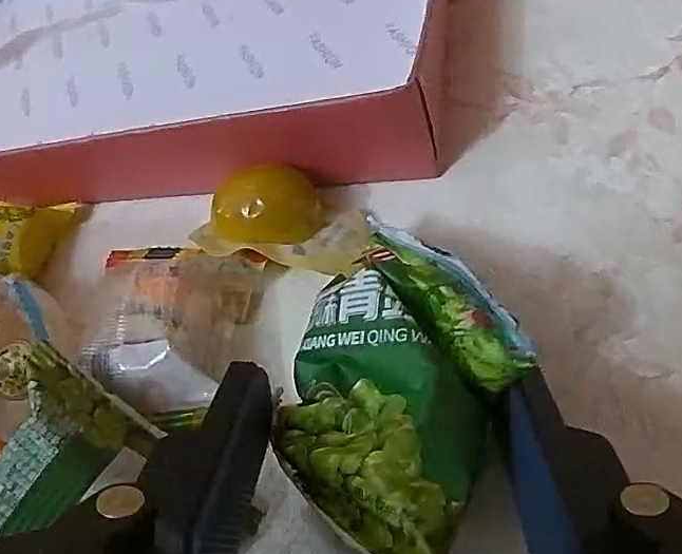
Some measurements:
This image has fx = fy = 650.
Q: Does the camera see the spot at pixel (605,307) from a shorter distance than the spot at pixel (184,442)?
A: no
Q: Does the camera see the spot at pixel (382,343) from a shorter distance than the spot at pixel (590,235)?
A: yes
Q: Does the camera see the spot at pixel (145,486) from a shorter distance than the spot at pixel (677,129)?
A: yes
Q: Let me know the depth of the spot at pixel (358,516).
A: Around 97 mm.
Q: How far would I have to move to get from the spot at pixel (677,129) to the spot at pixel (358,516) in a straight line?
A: About 127 mm, straight-line.
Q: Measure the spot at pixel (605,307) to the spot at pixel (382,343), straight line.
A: Roughly 60 mm.
